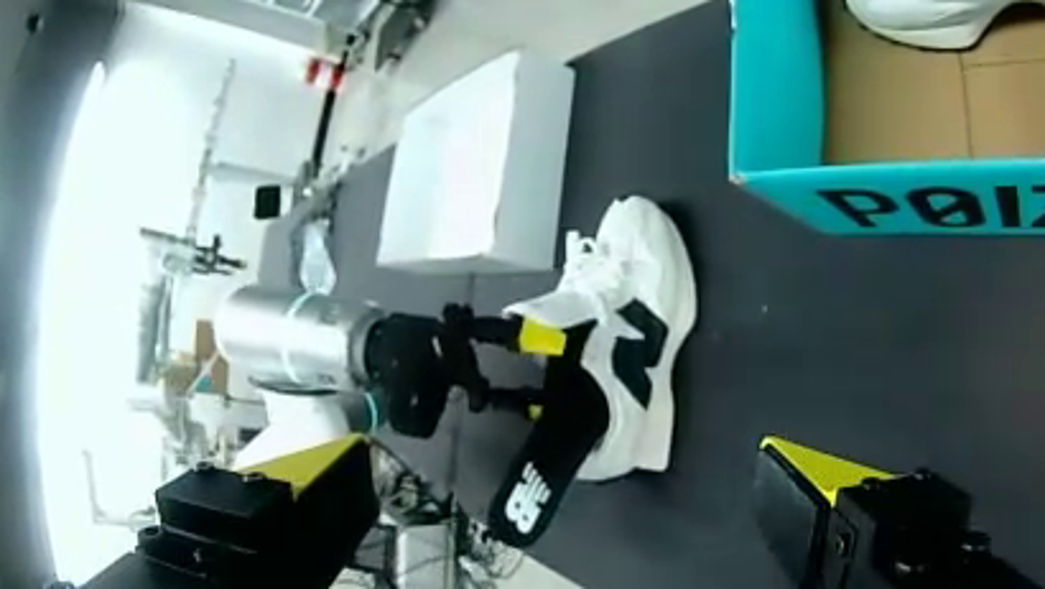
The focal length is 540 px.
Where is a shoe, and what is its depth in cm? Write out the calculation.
Position in the image: (628, 291)
Edges: (575, 233), (669, 451)
Apparent size = √((669 - 575)² + (451 - 233)²) = 237 px
Real size ≈ 23.8 cm
Distance = focal length × real size / apparent size = 540 × 23.8 / 237 = 54.2 cm
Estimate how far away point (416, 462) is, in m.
0.919
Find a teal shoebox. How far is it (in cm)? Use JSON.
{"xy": [837, 133], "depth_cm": 42.8}
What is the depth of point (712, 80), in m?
0.556
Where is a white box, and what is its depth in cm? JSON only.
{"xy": [475, 189], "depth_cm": 88.1}
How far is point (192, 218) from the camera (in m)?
3.262
